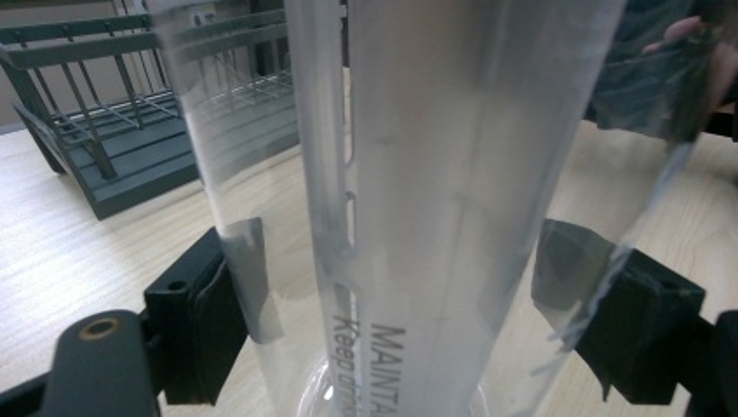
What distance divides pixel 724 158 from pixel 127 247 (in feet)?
1.50

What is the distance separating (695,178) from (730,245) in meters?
0.09

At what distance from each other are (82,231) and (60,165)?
98 millimetres

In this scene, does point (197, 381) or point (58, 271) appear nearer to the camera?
point (197, 381)

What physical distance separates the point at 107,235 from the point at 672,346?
27.1cm

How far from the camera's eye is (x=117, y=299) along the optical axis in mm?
189

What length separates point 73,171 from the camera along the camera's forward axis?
239 mm

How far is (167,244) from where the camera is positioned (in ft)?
0.74

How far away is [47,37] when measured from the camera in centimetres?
26.1

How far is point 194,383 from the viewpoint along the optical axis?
0.226ft

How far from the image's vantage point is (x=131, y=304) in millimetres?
186

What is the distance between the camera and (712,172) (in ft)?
0.97

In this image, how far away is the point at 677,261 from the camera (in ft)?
0.70

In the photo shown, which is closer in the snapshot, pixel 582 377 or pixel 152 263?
pixel 582 377

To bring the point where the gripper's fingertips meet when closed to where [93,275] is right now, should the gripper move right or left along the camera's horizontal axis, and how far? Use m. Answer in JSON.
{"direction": "left", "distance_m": 0.159}

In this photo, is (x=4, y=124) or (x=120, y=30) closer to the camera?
(x=120, y=30)

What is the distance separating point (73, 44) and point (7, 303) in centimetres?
13.9

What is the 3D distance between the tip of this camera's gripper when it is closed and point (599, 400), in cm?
11.2

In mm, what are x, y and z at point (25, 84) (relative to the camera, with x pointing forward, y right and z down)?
(221, -203, -74)

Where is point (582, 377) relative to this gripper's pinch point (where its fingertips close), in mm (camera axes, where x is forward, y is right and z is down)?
(42, 79, 63)

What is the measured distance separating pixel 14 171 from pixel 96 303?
7.88 inches

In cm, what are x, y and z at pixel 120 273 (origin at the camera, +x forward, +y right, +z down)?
(20.4, -13.5, 3.5)

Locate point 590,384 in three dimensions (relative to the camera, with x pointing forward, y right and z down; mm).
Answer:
(153, 91, 72)

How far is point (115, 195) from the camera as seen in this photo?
0.25 metres

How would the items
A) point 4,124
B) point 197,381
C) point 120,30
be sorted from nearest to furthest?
point 197,381
point 120,30
point 4,124

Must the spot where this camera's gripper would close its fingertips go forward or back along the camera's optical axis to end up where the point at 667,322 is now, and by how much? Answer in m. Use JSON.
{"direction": "back", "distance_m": 0.049}

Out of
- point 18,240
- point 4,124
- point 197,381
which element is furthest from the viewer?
point 4,124
